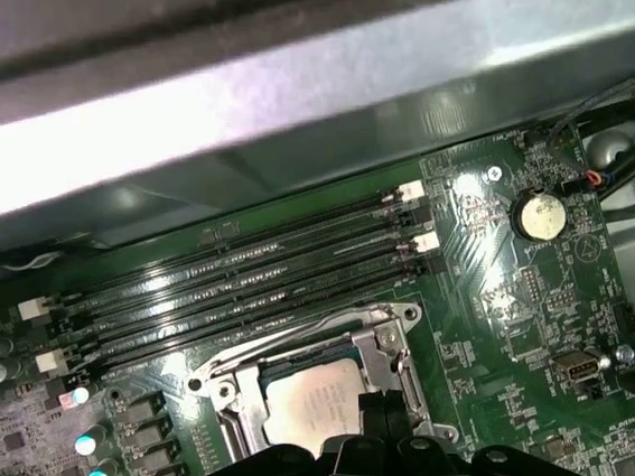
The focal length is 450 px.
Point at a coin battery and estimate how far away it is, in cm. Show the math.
Pixel: (539, 215)
Endpoints: (510, 215), (566, 215)
Size in the image = 566 − 510 = 56 px
Real size ≈ 2.3 cm
Depth = focal length × real size / size in the image = 450 × 2.3 / 56 = 18.5 cm
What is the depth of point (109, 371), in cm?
17.9
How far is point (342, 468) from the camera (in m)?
0.10
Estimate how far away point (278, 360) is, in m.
0.18
